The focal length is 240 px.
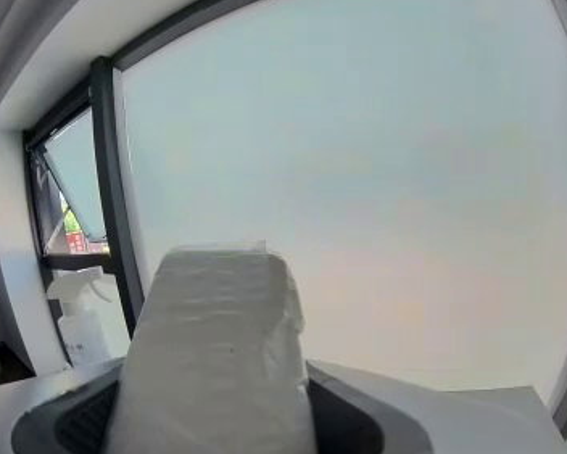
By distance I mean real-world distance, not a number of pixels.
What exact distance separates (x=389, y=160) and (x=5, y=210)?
6.036ft

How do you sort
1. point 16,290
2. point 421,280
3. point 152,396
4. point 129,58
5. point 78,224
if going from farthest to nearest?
point 78,224
point 16,290
point 129,58
point 421,280
point 152,396

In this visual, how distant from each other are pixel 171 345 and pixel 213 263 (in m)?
0.039

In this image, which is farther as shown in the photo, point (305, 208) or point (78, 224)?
point (78, 224)

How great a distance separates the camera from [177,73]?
71.9cm

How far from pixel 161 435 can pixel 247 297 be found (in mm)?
59

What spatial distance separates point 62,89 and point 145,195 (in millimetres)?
716

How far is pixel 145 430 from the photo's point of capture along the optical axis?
54 mm

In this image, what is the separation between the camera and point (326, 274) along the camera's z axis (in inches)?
27.08

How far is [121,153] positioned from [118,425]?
3.255 ft

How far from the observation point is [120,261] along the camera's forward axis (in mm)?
781

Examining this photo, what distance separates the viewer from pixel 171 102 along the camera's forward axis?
0.740 m

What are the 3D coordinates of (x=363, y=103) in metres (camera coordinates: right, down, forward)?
(0.212, -0.311, 0.606)

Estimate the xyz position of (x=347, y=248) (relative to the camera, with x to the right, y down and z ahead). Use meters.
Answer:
(0.171, 0.057, 0.665)

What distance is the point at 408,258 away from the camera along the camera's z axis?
62.8cm

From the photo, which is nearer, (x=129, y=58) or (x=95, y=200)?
(x=129, y=58)

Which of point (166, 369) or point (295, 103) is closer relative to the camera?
point (166, 369)

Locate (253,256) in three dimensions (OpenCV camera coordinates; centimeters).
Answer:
(-1.3, 1.3, 10.8)

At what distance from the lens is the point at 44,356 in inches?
37.24

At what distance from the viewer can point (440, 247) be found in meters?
0.604

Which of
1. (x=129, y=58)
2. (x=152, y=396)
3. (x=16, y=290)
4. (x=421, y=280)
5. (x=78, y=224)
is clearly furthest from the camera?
(x=78, y=224)

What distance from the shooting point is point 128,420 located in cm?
5.4

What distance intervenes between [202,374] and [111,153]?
0.973 metres
